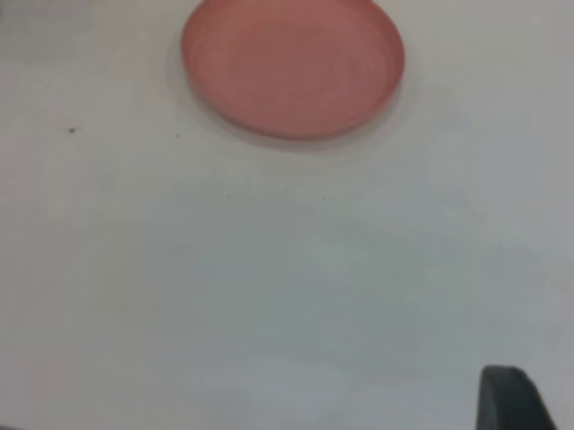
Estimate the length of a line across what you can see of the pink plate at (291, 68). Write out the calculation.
Physical size ≈ 19.7 cm
Edges: (186, 69), (403, 69)
Size in pixels = 403 − 186 = 217 px
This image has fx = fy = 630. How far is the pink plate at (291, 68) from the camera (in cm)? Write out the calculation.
Distance from the camera = focal length × physical size ÷ size in pixels = 630 × 19.7 ÷ 217 = 57.2 cm
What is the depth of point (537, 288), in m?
0.49
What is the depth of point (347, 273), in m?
0.48
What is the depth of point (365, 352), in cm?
45.4
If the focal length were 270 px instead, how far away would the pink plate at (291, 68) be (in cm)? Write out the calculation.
Distance from the camera = focal length × physical size ÷ size in pixels = 270 × 19.7 ÷ 217 = 24.5 cm
